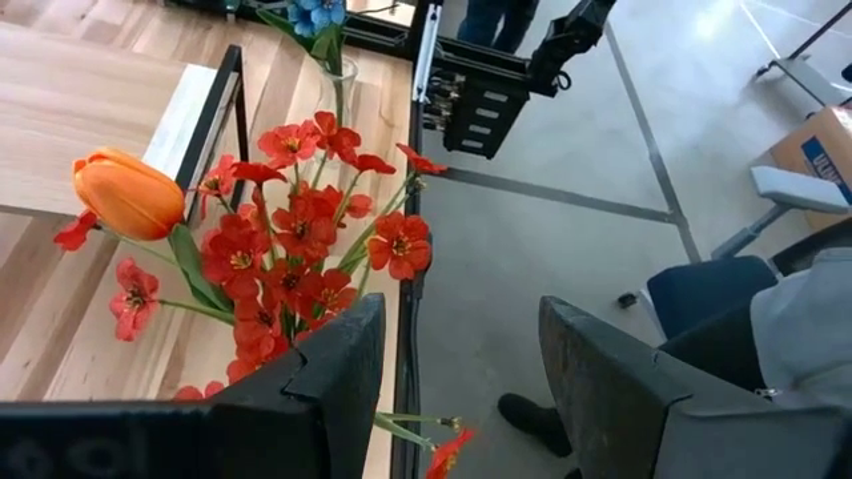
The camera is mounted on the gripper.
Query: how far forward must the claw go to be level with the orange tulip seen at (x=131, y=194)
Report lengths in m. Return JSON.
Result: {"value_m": 0.078}
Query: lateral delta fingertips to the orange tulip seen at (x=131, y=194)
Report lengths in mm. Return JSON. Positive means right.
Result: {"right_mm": -135}
